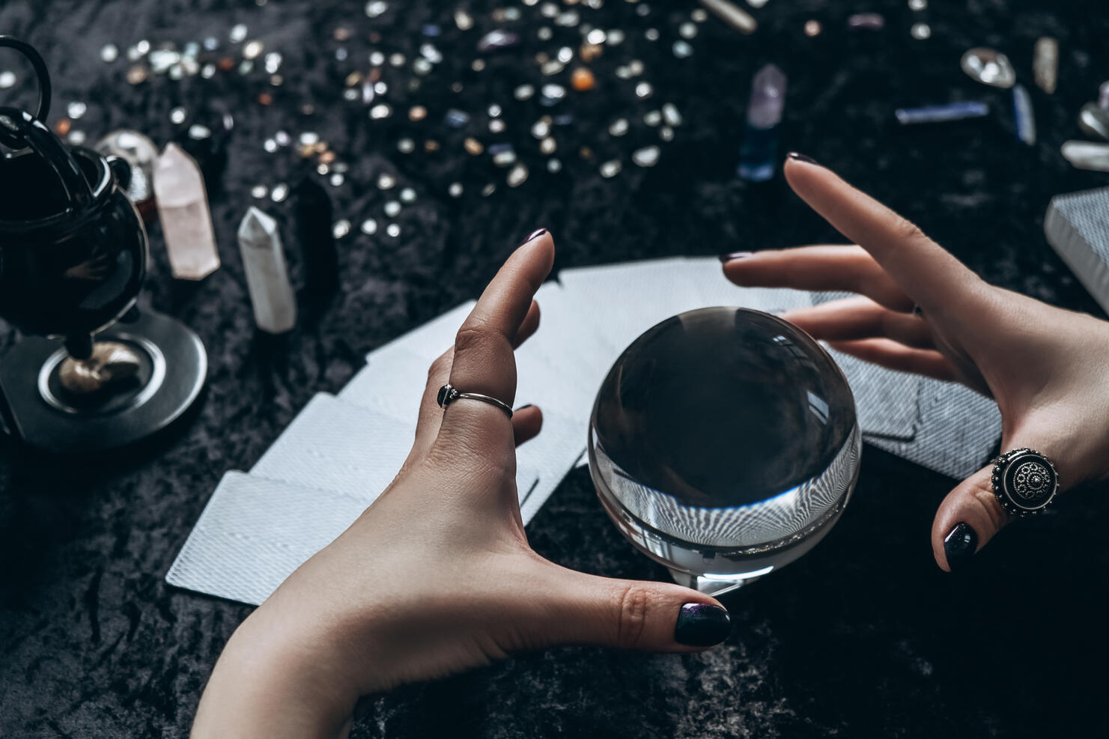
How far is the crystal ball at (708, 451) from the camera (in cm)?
42.0
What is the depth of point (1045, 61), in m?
0.68
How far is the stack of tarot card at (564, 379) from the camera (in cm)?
52.7
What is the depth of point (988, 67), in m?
0.67
